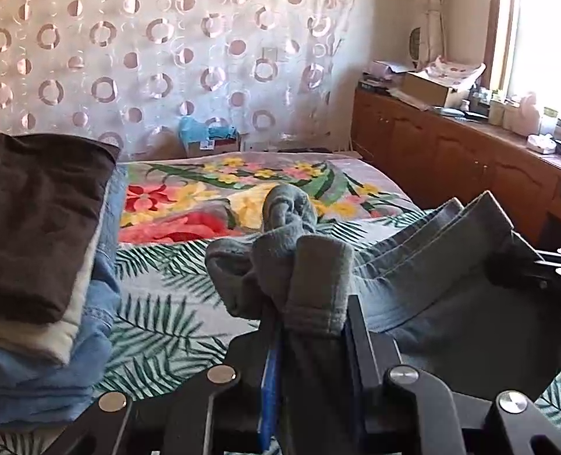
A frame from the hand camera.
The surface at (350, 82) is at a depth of 218 cm.
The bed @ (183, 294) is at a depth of 36 cm.
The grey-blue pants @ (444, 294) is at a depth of 16 cm.
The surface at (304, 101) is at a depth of 213 cm.
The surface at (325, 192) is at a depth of 126 cm.
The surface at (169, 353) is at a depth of 29 cm.
